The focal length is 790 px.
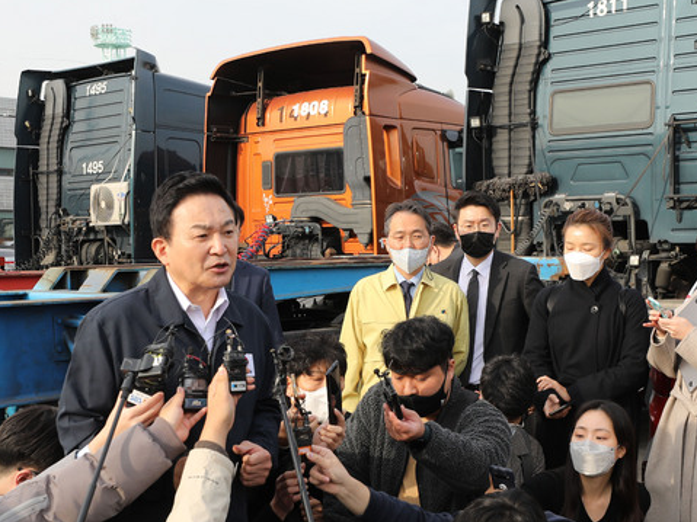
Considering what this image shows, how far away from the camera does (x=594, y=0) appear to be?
24.1ft

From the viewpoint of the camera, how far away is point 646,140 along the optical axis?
6.94 meters

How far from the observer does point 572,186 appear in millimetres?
7364

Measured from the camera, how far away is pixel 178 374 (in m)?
2.12

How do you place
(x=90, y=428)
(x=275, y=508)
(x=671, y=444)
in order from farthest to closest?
(x=671, y=444) > (x=275, y=508) > (x=90, y=428)

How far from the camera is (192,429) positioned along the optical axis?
2.09 m

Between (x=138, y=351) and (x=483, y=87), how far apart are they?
6.28 metres

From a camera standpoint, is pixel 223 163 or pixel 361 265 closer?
pixel 361 265

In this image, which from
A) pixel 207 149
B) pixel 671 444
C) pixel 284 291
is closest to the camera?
pixel 671 444

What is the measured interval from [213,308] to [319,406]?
3.73 feet

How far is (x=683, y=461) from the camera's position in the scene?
313 centimetres

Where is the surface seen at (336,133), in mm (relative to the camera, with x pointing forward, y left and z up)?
(8466, 121, 1373)

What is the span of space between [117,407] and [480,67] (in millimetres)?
6503

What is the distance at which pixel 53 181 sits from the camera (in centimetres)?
1081

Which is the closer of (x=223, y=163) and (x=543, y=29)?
(x=543, y=29)

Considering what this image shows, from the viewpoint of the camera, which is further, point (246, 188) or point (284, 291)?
point (246, 188)

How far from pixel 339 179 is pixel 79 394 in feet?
21.5

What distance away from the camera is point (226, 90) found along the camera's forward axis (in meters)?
9.11

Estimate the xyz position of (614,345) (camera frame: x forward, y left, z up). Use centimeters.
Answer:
(354, -122, -39)

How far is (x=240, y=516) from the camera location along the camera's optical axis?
2.19 meters

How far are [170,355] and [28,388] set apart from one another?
10.8ft

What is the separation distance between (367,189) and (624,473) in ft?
18.2

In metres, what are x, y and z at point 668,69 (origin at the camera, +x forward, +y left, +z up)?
(6.84, -2.83, 1.70)
